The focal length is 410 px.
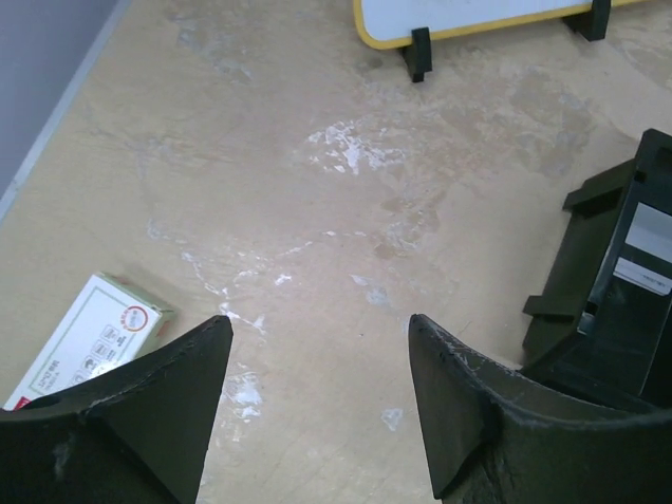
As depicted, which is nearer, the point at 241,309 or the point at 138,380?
the point at 138,380

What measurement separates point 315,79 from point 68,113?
0.202m

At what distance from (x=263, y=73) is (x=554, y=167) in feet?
0.823

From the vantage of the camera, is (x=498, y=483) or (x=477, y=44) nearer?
(x=498, y=483)

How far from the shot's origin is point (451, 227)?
0.326 meters

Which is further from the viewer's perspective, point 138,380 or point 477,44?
point 477,44

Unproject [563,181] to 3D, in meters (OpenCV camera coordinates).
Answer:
(0.186, -0.058, 0.332)

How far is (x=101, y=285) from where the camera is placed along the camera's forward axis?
0.280 meters

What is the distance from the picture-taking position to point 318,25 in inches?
13.53

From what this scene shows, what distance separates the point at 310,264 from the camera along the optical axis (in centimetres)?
32.0

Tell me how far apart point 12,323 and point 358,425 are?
274 millimetres

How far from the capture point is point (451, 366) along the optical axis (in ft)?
0.309

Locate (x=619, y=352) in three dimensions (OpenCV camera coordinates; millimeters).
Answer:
(221, 78, 314)

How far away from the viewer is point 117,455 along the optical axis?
2.79 inches

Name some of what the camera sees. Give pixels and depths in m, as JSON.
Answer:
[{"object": "small white printed box", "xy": [88, 336], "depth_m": 0.276}]

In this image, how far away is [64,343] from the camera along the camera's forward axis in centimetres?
27.5

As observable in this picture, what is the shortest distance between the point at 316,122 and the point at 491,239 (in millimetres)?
169

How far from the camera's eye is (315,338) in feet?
1.028
